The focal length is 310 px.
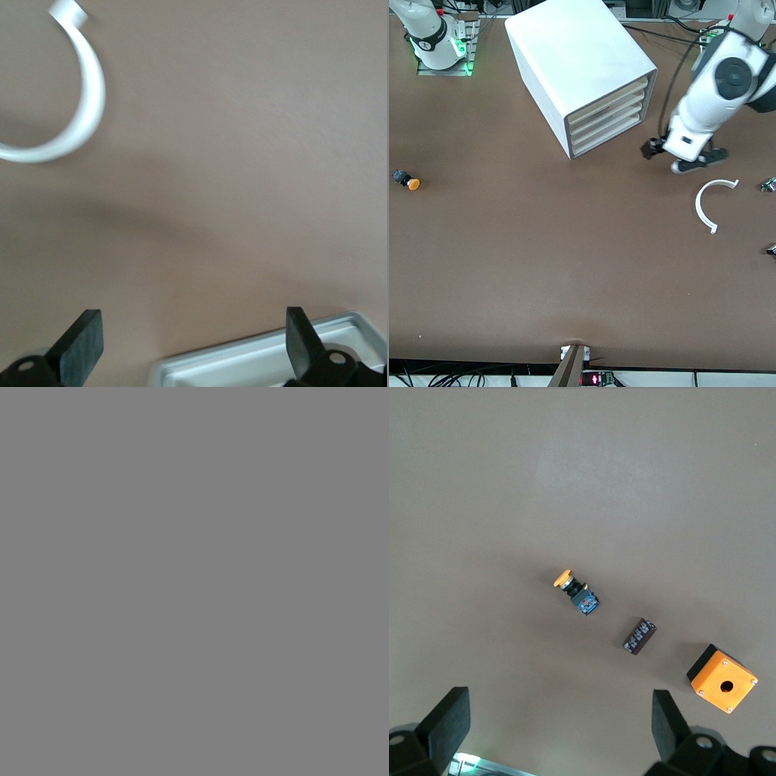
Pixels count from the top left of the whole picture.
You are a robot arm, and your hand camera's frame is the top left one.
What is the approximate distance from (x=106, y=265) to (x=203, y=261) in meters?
0.119

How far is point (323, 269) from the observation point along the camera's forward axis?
1.305ft

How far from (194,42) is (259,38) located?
0.235 ft

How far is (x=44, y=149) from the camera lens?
0.340 meters

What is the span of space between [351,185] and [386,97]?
0.108 meters

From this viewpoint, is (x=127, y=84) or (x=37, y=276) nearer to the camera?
(x=127, y=84)

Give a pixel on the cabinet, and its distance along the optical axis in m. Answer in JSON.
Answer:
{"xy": [277, 359], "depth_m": 0.397}

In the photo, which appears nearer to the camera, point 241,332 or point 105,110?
point 105,110

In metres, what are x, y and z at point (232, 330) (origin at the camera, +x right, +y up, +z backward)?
(0.053, -0.186, -0.417)

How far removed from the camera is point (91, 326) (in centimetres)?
14.0

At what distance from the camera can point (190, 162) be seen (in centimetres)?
36.3

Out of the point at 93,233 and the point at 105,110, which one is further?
the point at 93,233

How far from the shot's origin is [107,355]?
0.422 metres

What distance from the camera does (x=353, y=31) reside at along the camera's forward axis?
0.332 m

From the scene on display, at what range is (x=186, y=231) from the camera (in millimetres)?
383

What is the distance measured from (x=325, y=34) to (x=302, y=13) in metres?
0.034

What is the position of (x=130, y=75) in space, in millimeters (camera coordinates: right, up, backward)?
(-67, 126, -340)

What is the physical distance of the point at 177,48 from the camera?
335 mm
